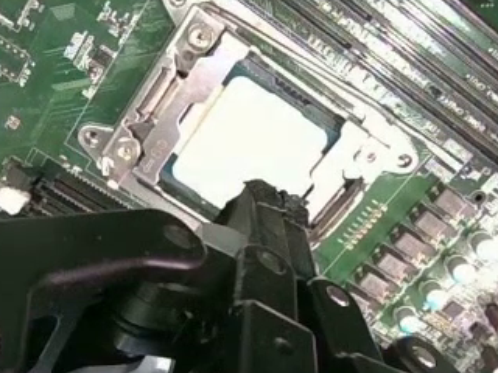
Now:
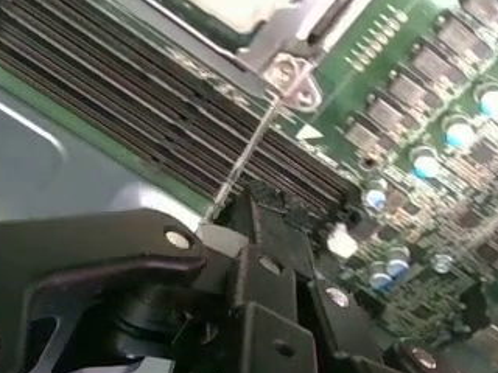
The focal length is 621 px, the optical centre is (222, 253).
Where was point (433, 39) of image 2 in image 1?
[410, 225]
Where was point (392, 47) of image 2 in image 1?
[377, 231]
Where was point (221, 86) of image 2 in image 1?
hidden
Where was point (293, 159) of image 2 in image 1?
hidden
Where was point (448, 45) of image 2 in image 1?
[423, 230]
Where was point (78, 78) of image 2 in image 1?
hidden
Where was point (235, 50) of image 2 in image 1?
hidden
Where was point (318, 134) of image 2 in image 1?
hidden
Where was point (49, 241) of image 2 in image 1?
on the gripper
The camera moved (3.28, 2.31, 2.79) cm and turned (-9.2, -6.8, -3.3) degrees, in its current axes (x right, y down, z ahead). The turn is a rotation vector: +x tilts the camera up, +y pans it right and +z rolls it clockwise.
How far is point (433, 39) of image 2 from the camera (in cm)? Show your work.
Match in image 1: (410, 225)
Lens distortion: small
Without the rotation = (410, 225) rotated by (9.2, 6.8, 3.3) degrees = (503, 134)
Disparity in y = 134 - 39 = 95 px
Pixels from centre = 134 - 253 = -119 px
Depth = (focal length · move down - pixels from centre · move ahead) / disparity = (621 · 2.31 - (-119) · 2.79) / 95 = (1434.51 - (-332.01)) / 95 = 1766.52 / 95 = 18.6 cm
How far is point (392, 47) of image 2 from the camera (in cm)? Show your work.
Match in image 1: (377, 231)
Lens distortion: small
Without the rotation = (377, 231) rotated by (9.2, 6.8, 3.3) degrees = (466, 139)
Disparity in y = 139 - 47 = 92 px
Pixels from centre = 139 - 253 = -114 px
Depth = (focal length · move down - pixels from centre · move ahead) / disparity = (621 · 2.31 - (-114) · 2.79) / 92 = (1434.51 - (-318.06)) / 92 = 1752.57 / 92 = 19.0 cm
